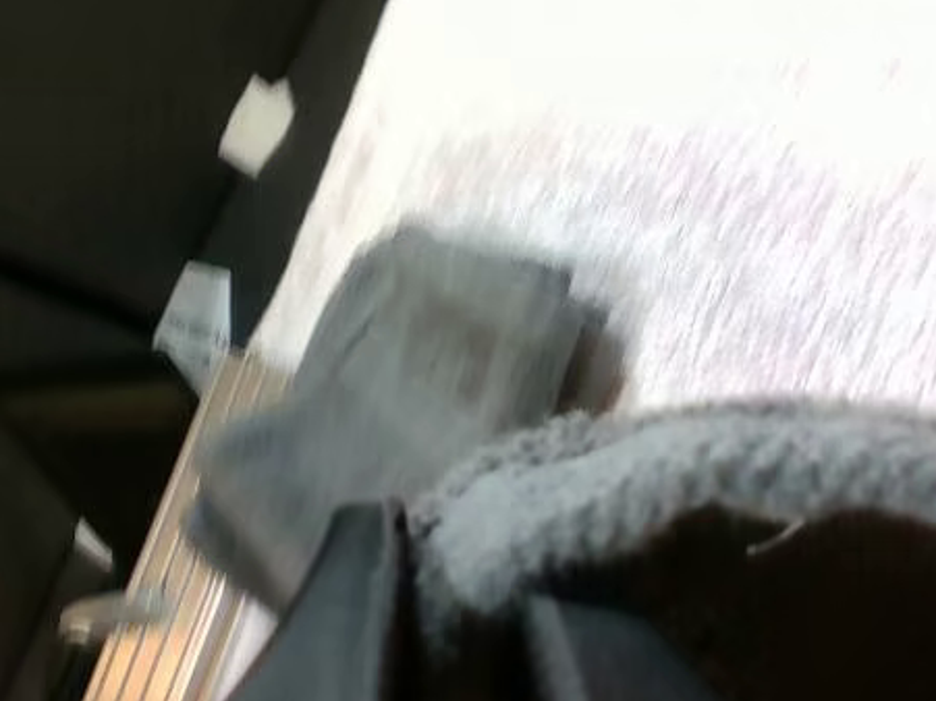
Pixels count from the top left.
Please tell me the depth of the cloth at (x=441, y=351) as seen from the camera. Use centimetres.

43.7

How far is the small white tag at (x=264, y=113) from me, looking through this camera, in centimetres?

114.8

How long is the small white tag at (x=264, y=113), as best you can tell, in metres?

0.088

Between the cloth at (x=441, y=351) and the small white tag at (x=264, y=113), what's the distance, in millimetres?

749

